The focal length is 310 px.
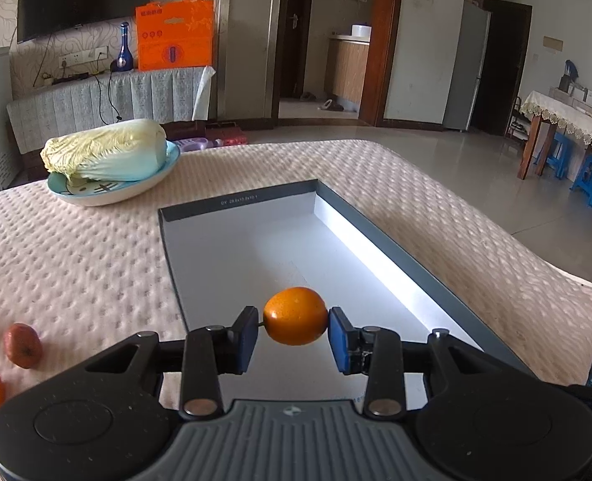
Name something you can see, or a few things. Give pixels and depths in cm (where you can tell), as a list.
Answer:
- Chinese cabbage (107, 151): 33.8 cm
- shallow grey box (396, 250): 25.1 cm
- pink textured tablecloth (65, 247): 27.2 cm
- reddish fruit (23, 345)

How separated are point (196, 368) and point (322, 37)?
3.741m

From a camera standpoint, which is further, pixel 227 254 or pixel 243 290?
pixel 227 254

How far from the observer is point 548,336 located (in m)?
0.217

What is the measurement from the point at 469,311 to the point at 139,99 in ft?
5.622

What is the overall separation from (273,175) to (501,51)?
419.7cm

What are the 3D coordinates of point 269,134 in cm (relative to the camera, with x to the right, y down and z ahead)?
(-19.2, -76.1, 214.4)

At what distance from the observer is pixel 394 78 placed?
2.346 metres

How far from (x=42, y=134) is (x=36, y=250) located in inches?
62.65

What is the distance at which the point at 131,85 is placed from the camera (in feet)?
4.299

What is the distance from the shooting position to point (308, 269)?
10.95 inches

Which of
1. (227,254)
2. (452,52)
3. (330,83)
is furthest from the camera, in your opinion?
(330,83)

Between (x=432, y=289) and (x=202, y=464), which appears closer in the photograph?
(x=202, y=464)

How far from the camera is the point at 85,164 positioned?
338 mm

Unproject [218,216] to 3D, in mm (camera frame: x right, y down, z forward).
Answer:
(-76, -23, 300)

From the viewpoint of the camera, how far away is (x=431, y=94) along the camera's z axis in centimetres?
259.1

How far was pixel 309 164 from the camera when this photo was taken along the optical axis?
48.3 cm

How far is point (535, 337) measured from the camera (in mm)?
218
